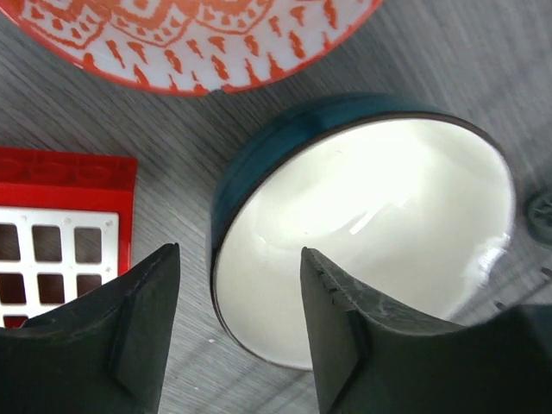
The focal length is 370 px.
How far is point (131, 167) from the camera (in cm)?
15.2
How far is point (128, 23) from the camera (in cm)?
10.6
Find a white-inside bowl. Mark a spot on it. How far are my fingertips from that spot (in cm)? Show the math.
Where the fingertips would meet: at (238, 254), depth ≈ 14.9 cm
White-inside bowl: at (391, 197), depth ≈ 16.6 cm
Ahead = object depth − fingertip depth = 16.6 − 14.9 = 1.7 cm
Right of the fingertips ≈ 6.8 cm
Down from the fingertips ≈ -2.3 cm
Total distance = √(ahead² + right² + down²) = √(1.7² + 6.8² + (-2.3)²) = 7.4 cm
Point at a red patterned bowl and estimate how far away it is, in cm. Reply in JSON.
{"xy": [170, 47], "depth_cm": 10.6}
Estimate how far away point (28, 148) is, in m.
0.15
